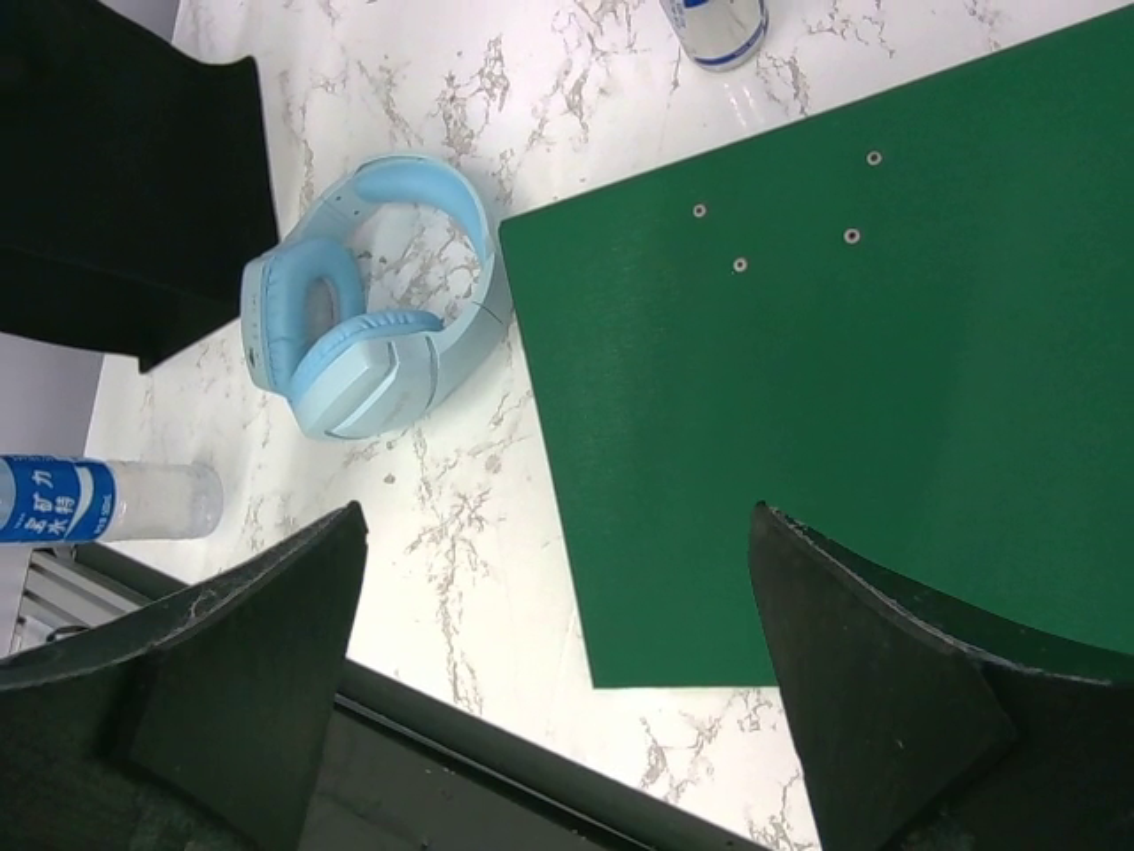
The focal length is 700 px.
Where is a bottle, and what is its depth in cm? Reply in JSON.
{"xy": [57, 500], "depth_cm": 48.9}
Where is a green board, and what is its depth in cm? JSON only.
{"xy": [915, 385], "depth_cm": 32.2}
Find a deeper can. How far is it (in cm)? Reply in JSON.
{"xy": [722, 34], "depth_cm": 39.7}
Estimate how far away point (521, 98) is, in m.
0.503
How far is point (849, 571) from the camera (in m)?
0.102
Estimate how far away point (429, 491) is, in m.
0.502
